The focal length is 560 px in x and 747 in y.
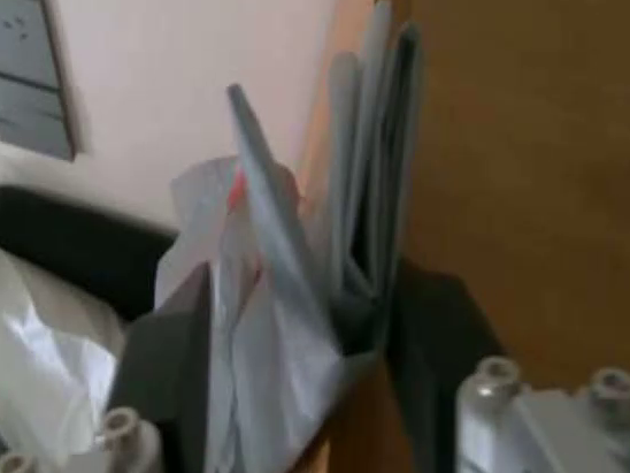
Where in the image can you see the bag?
(302, 297)

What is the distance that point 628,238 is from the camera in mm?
176

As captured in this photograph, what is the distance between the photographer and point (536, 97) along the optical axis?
0.191m

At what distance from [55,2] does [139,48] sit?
0.244 ft

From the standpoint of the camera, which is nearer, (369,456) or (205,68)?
(369,456)

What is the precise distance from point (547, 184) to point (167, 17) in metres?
0.343

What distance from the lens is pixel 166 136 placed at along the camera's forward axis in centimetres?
54.1

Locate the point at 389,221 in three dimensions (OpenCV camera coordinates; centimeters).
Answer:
(1.6, -0.3, 12.5)

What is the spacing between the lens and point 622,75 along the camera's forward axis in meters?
0.203

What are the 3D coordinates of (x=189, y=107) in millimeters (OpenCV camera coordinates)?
(-117, -89, 506)

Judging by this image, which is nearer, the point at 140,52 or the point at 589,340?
the point at 589,340

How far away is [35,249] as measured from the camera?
25.55 inches

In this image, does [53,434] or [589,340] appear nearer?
[589,340]

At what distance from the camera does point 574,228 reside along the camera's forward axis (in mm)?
174

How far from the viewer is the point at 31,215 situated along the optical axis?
64.5 centimetres

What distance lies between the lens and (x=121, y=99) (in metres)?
0.514

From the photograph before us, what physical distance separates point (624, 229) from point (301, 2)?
0.283 m
